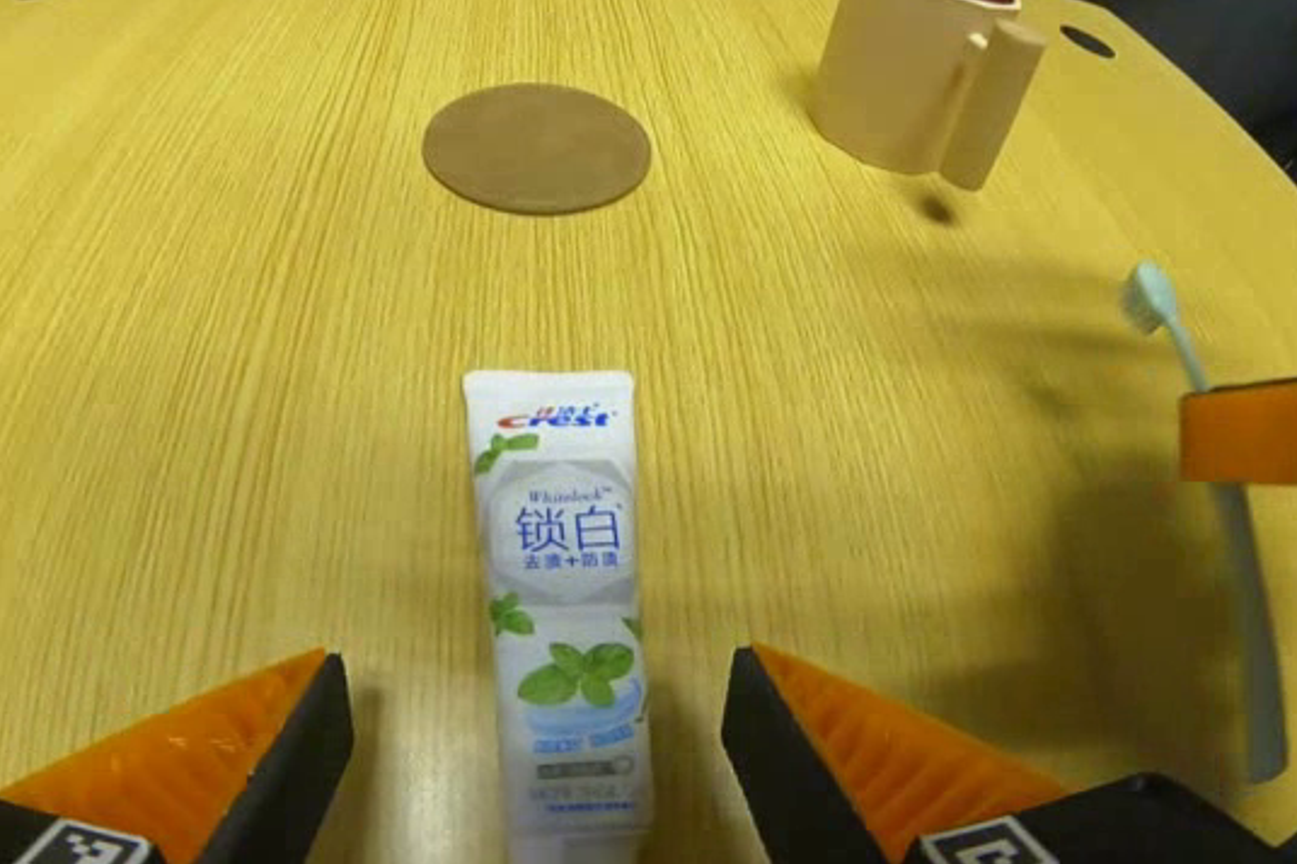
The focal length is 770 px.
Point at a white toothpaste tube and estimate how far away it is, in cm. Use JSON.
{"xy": [562, 637], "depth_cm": 15.4}
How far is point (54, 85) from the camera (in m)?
0.313
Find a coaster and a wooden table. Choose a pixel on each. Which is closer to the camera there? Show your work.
Coaster: at (538, 148), depth ≈ 28.8 cm
Wooden table: at (25, 395), depth ≈ 20.2 cm
Depths: 20.2 < 28.8
Closer: wooden table
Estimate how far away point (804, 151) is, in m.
0.307
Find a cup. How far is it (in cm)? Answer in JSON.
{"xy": [925, 56], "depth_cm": 25.6}
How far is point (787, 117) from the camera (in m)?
0.324
